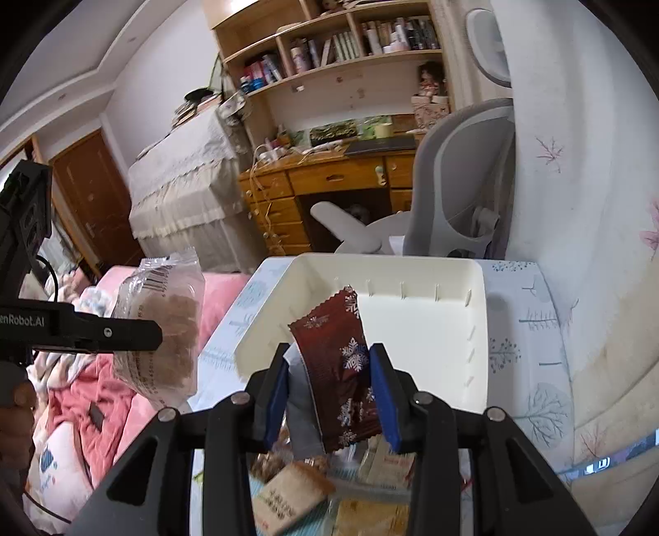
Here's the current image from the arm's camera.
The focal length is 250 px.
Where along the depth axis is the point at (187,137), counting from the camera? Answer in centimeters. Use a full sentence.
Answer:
From where the picture was taken, the point at (187,137) is about 129.0 centimeters away.
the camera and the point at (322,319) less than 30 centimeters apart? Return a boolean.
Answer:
true
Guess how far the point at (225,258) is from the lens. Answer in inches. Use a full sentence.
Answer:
The distance between the lens and the point at (225,258) is 65.3 inches.
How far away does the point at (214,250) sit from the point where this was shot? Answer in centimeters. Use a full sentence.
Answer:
Measured from the camera, the point at (214,250) is 163.4 centimeters away.
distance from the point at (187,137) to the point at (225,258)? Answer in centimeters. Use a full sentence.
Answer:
As the crow flies, the point at (187,137) to the point at (225,258) is 92.4 centimeters.
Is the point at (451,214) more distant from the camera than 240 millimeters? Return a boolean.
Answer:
true
